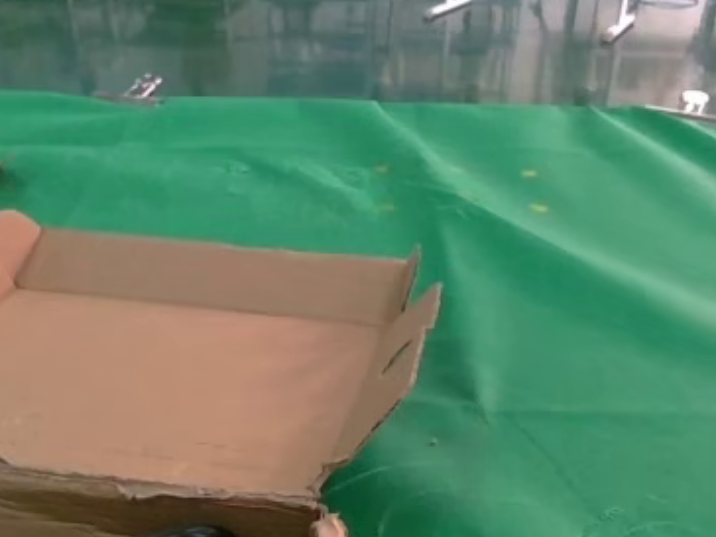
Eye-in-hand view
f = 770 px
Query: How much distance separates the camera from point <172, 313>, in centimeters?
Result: It's roughly 41.6 centimeters from the lens.
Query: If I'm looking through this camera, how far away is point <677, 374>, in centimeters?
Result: Its depth is about 38.0 centimeters.
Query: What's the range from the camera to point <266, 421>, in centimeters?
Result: I'd estimate 31.8 centimeters.
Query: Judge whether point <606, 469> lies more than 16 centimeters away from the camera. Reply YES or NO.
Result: YES
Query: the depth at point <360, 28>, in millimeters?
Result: 3268 millimeters.
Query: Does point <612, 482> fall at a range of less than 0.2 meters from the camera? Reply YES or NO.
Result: NO
